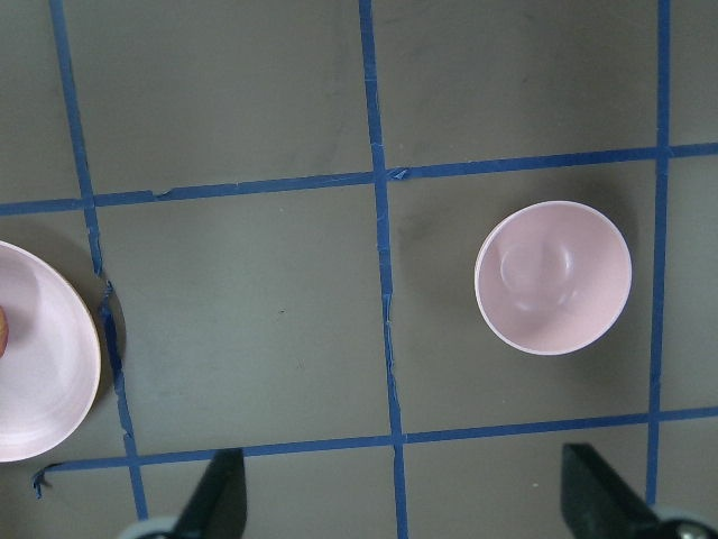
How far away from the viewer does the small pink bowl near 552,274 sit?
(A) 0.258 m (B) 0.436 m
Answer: B
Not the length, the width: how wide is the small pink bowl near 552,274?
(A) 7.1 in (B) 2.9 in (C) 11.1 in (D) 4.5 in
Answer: D
